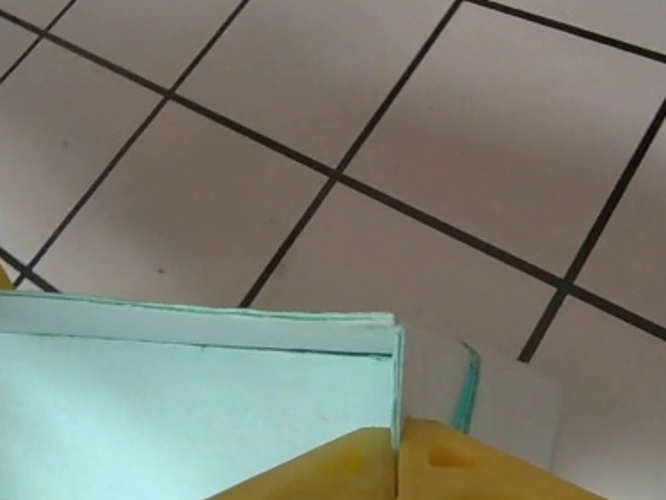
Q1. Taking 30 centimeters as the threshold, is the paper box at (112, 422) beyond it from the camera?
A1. no

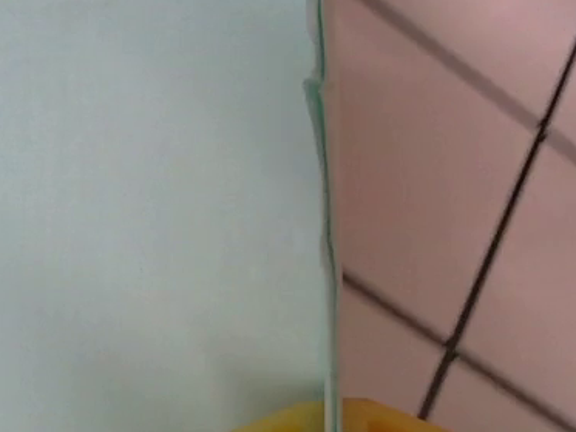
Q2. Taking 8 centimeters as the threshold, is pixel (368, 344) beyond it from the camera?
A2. yes

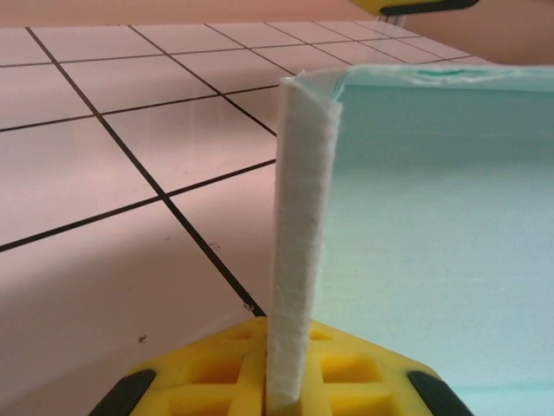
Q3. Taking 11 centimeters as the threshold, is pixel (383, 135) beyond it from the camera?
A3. no

